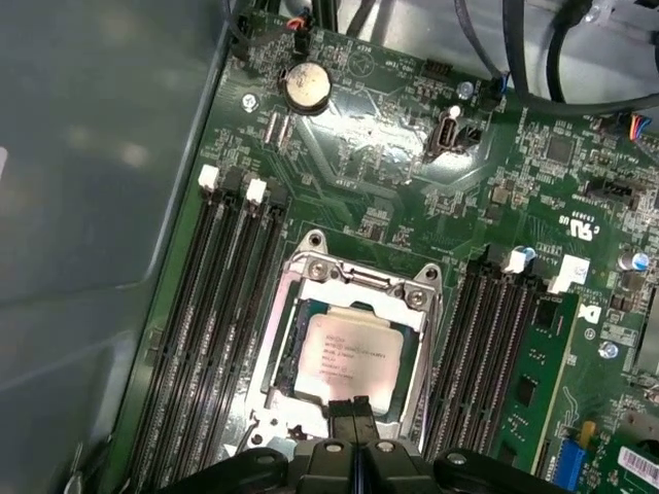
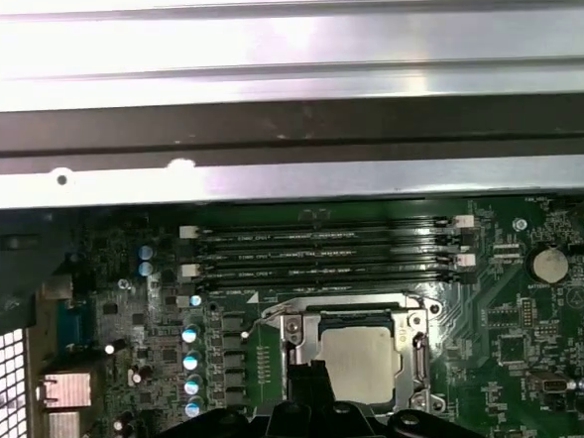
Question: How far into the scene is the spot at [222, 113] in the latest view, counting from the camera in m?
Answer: 0.074

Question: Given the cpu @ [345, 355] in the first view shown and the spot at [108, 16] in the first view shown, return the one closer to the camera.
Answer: spot at [108, 16] in the first view shown

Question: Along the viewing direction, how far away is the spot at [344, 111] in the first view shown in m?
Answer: 0.189

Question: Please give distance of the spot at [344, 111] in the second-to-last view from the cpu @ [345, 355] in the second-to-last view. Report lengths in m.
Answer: 0.111

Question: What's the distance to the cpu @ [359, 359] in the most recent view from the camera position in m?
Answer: 0.215

